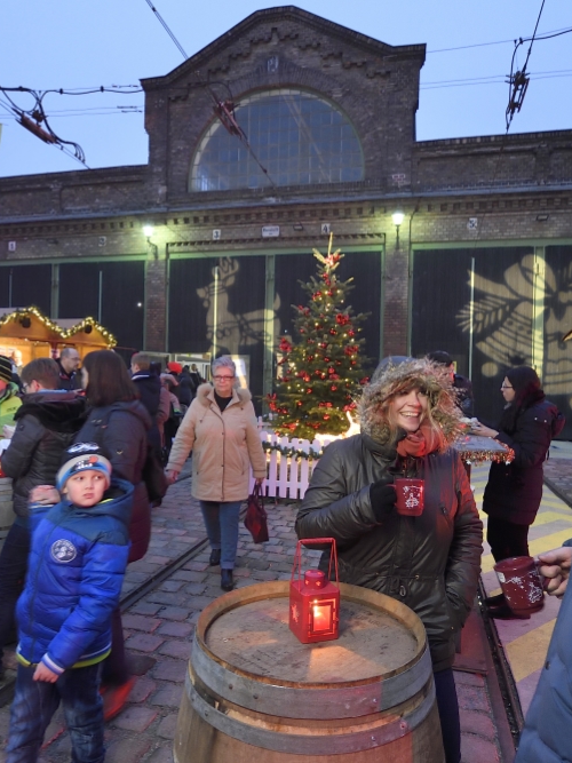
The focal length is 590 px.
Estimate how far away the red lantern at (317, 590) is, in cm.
194.3
